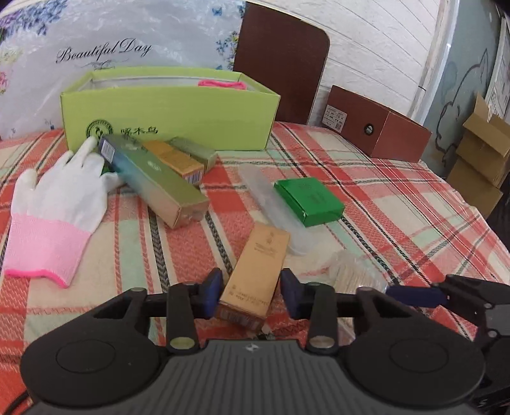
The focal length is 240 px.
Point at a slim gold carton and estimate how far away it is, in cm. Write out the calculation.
Location: (258, 271)
Edges: (234, 267), (277, 284)
Span in pixels = sqrt((277 - 234)^2 + (284 - 267)^2) = 46 px
Actual span ≈ 2.8 cm
Distance from the camera = focal length * actual span / span in pixels = 240 * 2.8 / 46 = 14.6 cm
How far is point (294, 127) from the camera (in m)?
0.46
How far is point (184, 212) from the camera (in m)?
0.18
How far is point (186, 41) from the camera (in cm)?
31.3
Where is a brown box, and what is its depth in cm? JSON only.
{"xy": [376, 134], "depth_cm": 41.8}
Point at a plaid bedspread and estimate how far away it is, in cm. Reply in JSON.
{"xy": [398, 207], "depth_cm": 32.6}
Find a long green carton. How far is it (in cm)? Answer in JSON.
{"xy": [159, 182], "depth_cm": 18.7}
